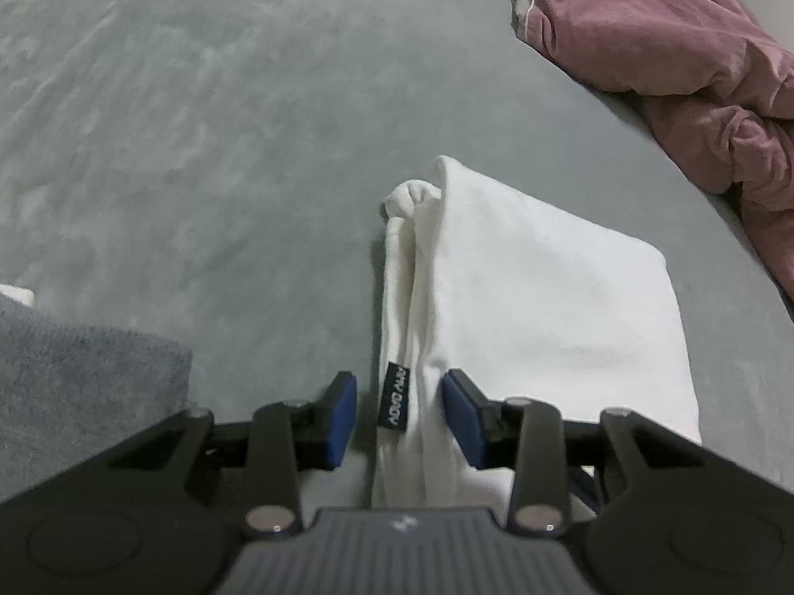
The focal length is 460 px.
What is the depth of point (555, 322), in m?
0.18
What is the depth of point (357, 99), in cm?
26.5
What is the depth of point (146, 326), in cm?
14.8
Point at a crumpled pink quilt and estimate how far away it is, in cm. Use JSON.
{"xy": [699, 39], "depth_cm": 35.7}
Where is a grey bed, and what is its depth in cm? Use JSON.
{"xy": [198, 113], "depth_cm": 20.9}
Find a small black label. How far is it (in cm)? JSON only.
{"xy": [392, 396], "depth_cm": 15.4}
